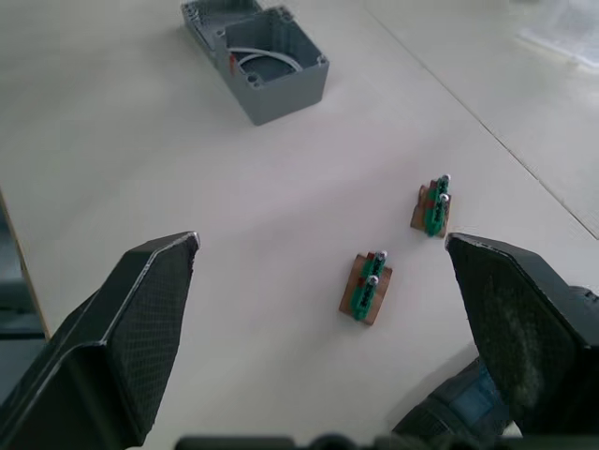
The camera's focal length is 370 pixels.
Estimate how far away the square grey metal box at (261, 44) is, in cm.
32.6
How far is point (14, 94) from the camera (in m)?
0.321
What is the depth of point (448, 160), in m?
0.308
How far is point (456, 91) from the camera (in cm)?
34.5
